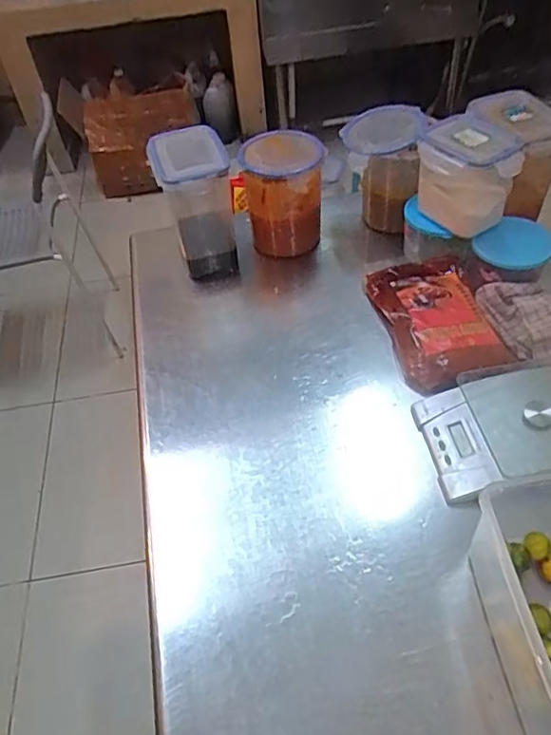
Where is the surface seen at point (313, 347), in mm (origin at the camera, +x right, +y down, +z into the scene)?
(54, -29, 829)

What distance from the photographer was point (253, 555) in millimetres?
632

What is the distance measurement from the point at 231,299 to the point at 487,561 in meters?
0.538

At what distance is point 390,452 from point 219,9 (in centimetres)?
244.9

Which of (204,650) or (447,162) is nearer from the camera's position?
(204,650)

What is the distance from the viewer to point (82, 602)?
1.460 metres

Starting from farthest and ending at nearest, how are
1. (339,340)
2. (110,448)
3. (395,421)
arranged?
(110,448) > (339,340) > (395,421)

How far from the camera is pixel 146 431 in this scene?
2.550 feet

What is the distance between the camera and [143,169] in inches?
93.21

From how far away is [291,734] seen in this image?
20.59 inches

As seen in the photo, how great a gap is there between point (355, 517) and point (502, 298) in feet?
1.262

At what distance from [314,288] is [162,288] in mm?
248

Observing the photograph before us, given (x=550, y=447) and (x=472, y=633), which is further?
(x=550, y=447)

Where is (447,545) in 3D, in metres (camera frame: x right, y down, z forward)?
(0.186, 0.192, 0.627)

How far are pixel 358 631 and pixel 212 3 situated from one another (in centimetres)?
268.8

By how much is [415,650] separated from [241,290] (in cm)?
58.2

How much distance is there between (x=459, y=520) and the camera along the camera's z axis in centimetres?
64.4

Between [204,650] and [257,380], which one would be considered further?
[257,380]

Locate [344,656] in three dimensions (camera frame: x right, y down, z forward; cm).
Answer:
(6.7, 28.0, 56.3)

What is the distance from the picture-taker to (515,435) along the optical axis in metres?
0.663

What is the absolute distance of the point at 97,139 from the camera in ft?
7.677

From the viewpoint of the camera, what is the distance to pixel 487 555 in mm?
596

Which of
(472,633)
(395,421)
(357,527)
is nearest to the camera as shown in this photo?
(472,633)
